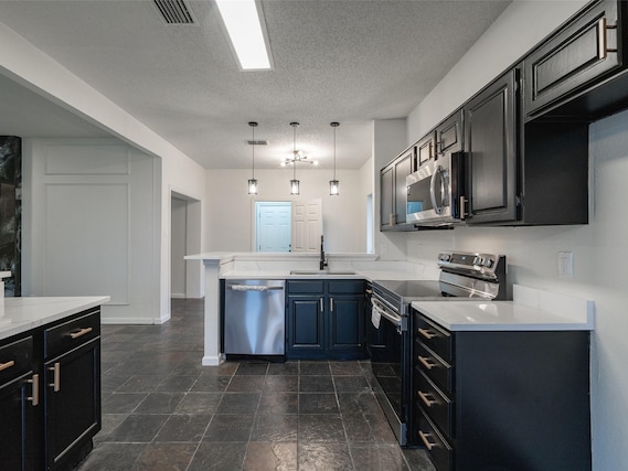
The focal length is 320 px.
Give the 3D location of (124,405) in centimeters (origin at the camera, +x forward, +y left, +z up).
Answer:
(241, 145, -129)

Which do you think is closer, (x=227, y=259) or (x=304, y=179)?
(x=227, y=259)

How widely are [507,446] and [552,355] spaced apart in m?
0.44

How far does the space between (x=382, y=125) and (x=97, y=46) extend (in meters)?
3.01

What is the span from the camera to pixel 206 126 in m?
4.25

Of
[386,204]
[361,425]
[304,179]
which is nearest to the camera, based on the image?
[361,425]

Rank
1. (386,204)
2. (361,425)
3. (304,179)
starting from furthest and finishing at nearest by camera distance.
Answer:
(304,179) → (386,204) → (361,425)

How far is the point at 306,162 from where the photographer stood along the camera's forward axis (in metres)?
5.83

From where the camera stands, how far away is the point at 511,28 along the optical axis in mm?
2055

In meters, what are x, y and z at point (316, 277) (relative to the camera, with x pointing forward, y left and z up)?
(3.31, -0.02, -0.43)

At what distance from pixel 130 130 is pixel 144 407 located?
10.2 ft

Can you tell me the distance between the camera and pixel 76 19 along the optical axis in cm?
210

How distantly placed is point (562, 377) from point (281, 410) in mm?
1727

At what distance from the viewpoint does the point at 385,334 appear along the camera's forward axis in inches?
89.8

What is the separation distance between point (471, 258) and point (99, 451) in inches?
104

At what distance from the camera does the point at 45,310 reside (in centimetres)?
157

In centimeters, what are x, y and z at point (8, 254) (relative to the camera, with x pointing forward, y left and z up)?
(431, 424, -26)

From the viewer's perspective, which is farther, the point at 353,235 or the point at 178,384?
the point at 353,235

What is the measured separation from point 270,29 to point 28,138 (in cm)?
436

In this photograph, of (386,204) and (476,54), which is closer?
(476,54)

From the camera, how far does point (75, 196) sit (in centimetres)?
452

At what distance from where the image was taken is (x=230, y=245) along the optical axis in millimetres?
6856

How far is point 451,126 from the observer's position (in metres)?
2.12
